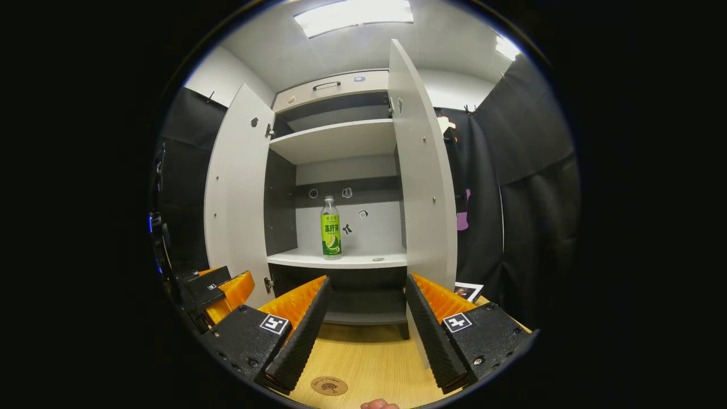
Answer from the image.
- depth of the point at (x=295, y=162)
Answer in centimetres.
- Approximately 71.2 centimeters
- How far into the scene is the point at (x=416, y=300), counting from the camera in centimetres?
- Approximately 11.3 centimeters
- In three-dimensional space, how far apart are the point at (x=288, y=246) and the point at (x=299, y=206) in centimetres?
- Approximately 21.9 centimeters
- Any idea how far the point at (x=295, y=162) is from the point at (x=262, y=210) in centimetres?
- Approximately 34.2 centimeters
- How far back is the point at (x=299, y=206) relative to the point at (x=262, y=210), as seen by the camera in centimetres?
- Approximately 27.0 centimeters
